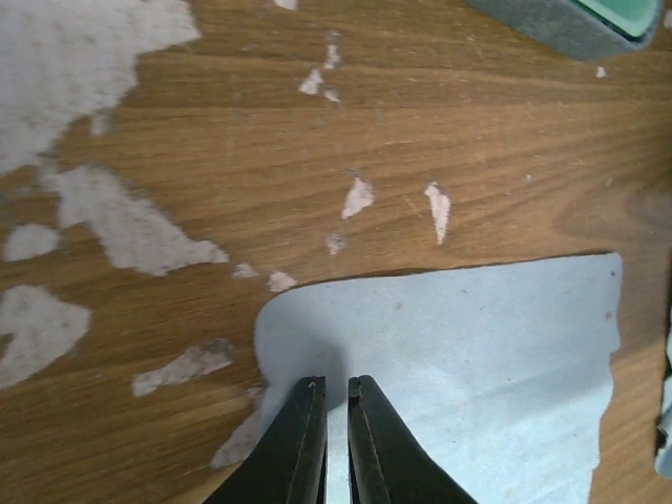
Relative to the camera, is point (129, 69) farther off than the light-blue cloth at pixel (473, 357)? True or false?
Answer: false
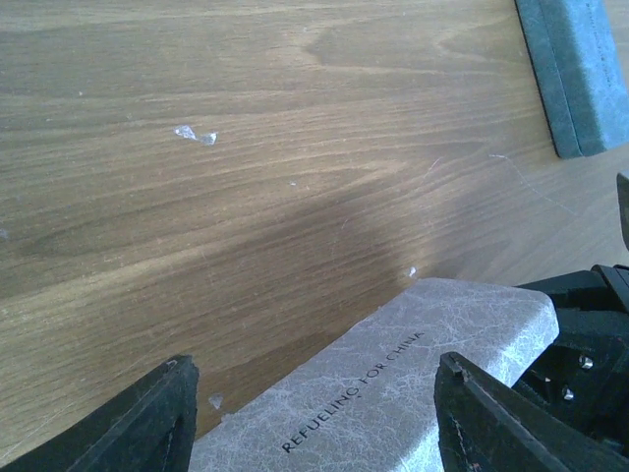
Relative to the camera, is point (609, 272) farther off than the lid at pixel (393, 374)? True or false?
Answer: true
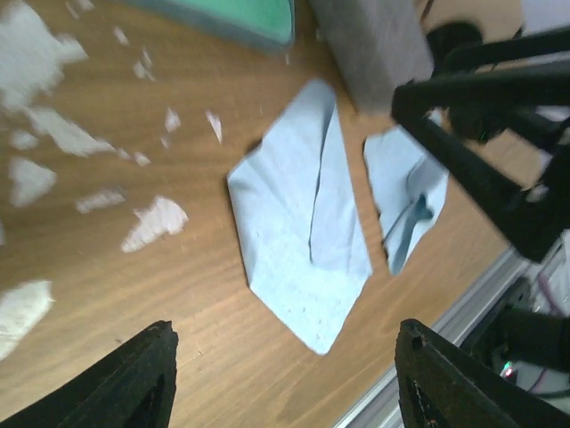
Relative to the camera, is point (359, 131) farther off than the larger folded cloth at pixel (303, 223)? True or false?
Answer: true
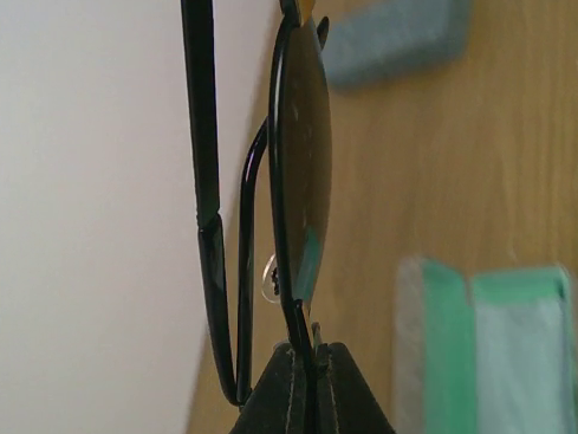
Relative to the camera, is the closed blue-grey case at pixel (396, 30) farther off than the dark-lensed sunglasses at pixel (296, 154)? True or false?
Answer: true
